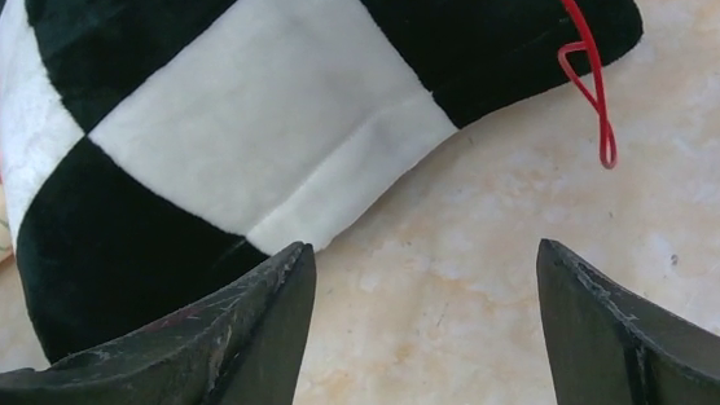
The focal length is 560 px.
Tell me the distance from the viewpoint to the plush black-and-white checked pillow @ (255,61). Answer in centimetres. Around 29.3 cm.
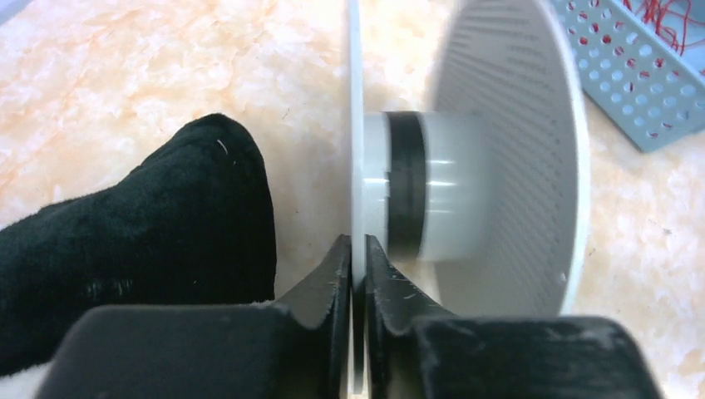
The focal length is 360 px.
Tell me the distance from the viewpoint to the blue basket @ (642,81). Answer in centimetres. Around 30.7 cm.
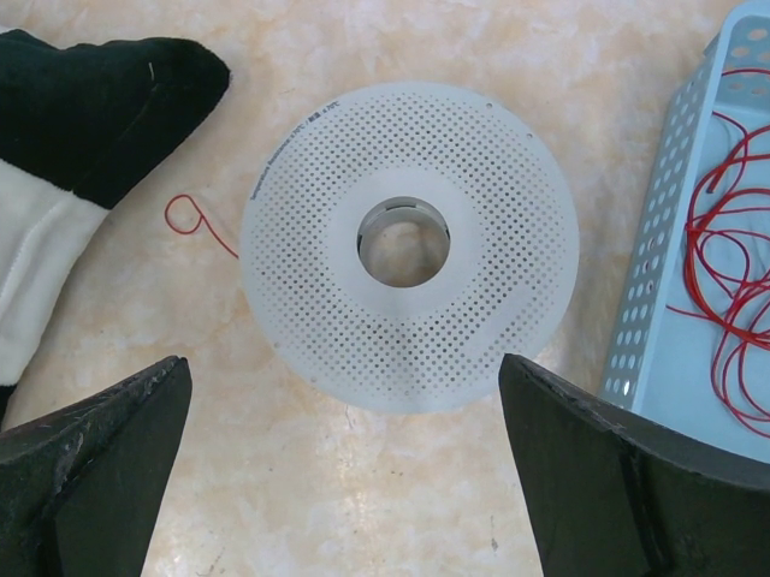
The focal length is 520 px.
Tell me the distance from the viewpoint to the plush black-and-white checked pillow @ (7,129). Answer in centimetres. Around 28.1 cm.
